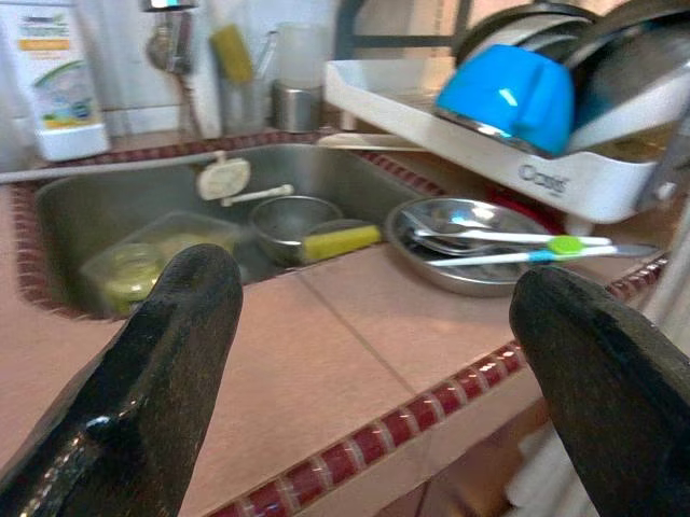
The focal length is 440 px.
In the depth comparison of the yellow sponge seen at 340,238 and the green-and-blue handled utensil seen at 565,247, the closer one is the green-and-blue handled utensil.
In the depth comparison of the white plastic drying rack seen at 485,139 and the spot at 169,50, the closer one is the white plastic drying rack seen at 485,139.
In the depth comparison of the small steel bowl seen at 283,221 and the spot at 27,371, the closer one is the spot at 27,371.
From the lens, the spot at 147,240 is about 57.5 cm away.
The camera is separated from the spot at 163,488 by 6.4 cm.
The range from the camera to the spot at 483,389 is 27.5 cm.
